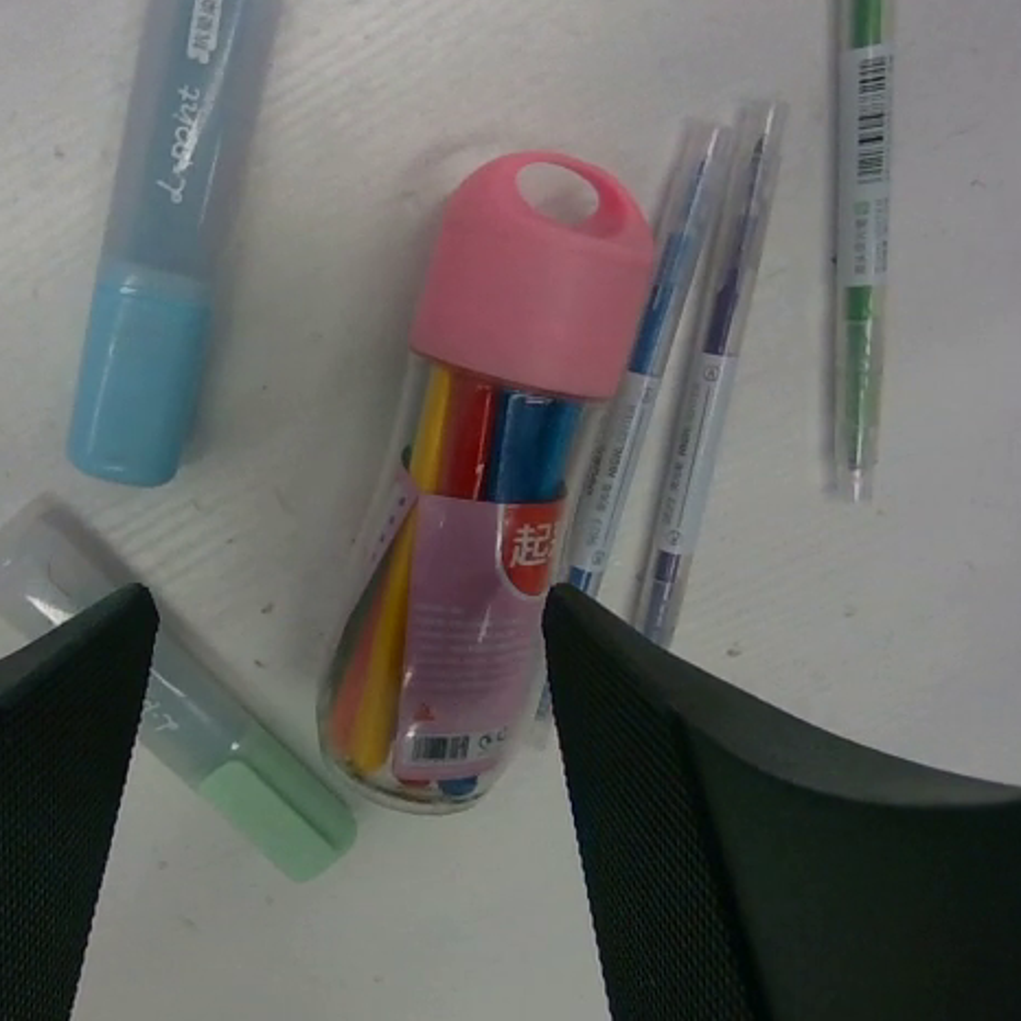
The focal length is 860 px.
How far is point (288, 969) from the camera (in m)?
0.250
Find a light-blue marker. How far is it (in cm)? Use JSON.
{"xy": [209, 33], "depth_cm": 15.7}
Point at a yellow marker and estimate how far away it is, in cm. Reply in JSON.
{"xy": [375, 724], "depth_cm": 17.7}
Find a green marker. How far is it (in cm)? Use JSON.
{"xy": [857, 189], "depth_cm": 18.6}
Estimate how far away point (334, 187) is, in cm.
17.8
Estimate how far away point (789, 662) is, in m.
0.228
